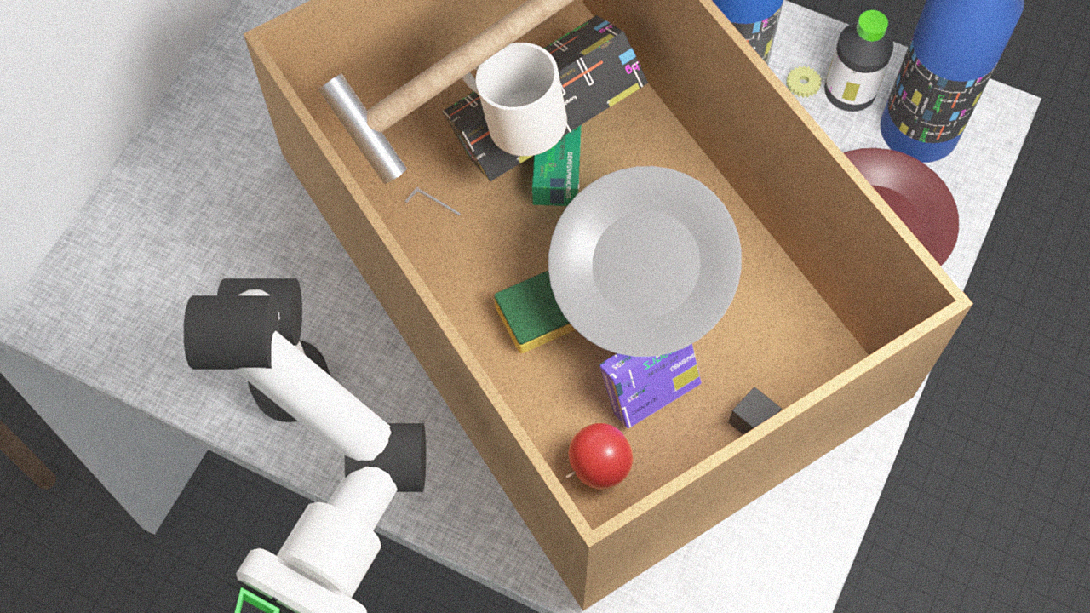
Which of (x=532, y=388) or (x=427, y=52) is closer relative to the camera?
(x=532, y=388)

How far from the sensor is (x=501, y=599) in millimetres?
2030

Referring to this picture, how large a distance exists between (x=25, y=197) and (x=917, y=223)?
92.5 cm

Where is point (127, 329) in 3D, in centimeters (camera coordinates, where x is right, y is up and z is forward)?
(-43.3, -2.3, 145.1)

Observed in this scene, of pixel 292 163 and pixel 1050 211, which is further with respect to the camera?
pixel 1050 211

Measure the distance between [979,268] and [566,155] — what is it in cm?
103.0

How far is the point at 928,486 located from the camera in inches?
82.76

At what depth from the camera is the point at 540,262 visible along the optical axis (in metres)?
1.479

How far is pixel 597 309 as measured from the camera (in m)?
1.377

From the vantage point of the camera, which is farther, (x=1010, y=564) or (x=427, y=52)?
(x=1010, y=564)

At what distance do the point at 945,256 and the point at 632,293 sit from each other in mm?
344

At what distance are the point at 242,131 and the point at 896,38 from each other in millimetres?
1339

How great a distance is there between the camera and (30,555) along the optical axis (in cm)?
206.0

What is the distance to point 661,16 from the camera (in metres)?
1.454

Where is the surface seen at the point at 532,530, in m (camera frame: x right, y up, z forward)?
(-0.012, -0.215, 1.342)

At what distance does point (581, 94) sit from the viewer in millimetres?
1462

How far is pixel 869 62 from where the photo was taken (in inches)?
58.38
